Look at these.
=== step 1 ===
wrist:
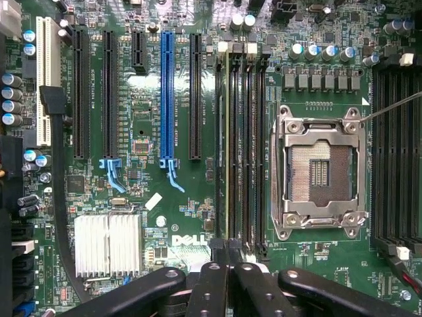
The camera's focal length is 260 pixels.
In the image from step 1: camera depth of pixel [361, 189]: 203 mm.
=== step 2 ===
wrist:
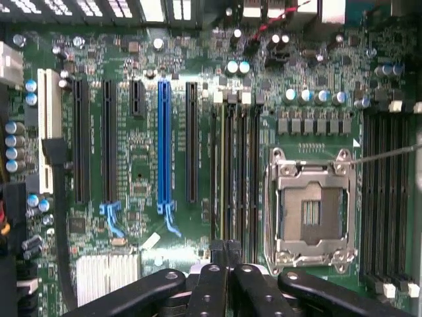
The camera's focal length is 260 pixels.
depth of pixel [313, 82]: 206 mm.
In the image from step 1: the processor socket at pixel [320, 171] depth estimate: 199 mm.
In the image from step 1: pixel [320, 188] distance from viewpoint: 198 mm.
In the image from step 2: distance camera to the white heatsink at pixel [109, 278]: 190 mm.
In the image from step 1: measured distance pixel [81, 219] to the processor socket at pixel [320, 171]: 177 mm.
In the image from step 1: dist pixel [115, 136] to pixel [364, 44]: 205 mm.
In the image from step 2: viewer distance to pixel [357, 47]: 209 mm.
